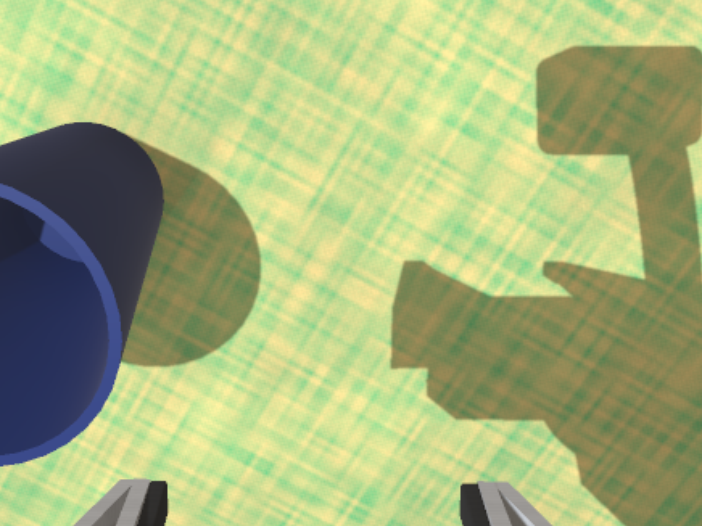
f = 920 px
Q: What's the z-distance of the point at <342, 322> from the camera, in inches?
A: 13
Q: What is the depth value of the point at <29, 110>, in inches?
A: 12
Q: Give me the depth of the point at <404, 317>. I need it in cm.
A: 33
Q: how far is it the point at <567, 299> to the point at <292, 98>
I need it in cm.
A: 12
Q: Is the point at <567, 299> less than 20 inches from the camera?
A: yep
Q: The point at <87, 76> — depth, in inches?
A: 12
